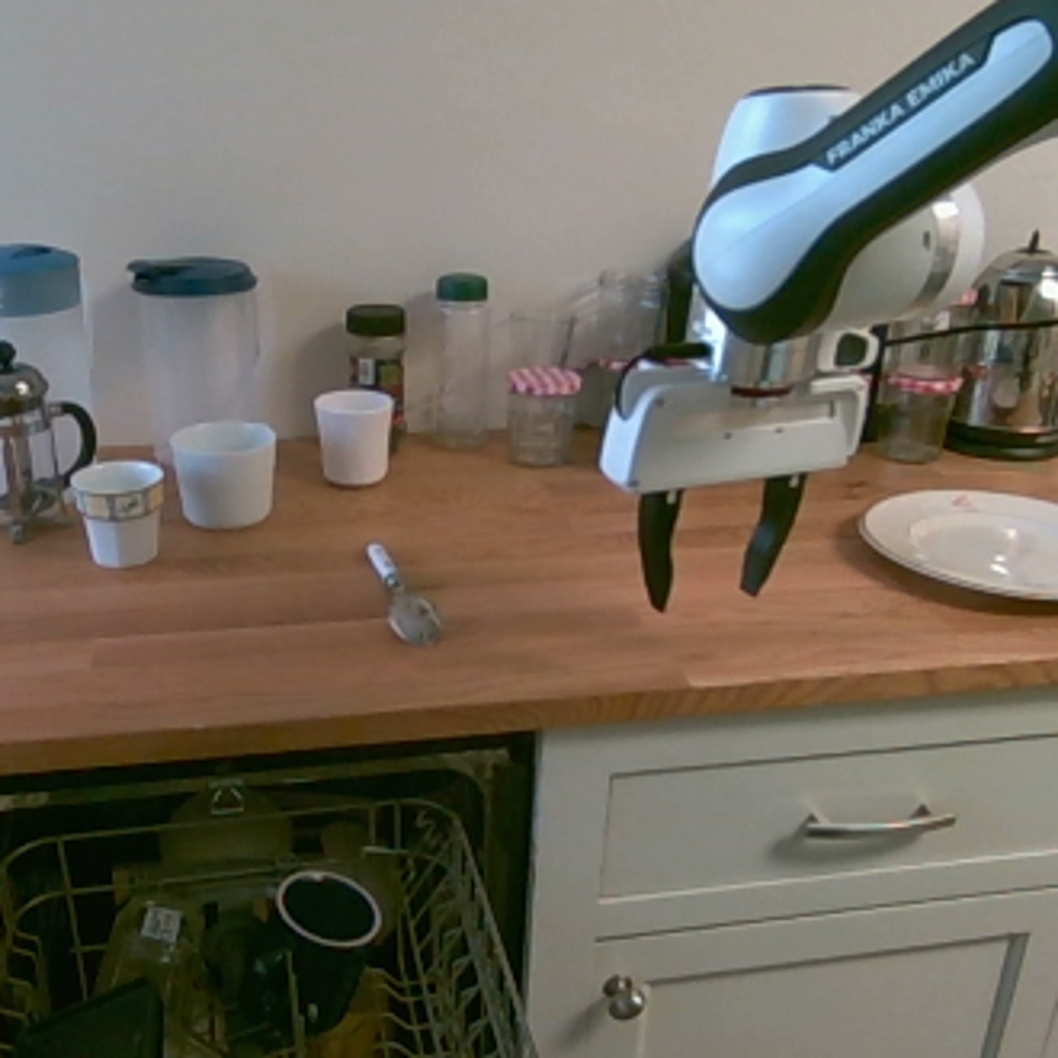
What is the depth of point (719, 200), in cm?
69.8
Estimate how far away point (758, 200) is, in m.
0.68
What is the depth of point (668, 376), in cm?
83.6
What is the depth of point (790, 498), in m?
0.92
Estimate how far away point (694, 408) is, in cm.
83.8
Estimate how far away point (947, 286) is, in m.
0.73
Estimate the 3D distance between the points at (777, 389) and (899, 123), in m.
0.25
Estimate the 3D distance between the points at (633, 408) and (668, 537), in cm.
10.4
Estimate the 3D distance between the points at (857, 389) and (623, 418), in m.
0.18
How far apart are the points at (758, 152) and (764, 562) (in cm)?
29.8
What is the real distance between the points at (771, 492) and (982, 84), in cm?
37.3
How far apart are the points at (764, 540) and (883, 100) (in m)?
0.37
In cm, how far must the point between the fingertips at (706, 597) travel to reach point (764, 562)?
4.9
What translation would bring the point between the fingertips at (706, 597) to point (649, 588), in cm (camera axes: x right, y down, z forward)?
-4.6, -0.7, -1.9
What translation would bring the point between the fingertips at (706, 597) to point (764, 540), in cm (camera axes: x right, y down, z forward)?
4.1, -4.2, -0.6
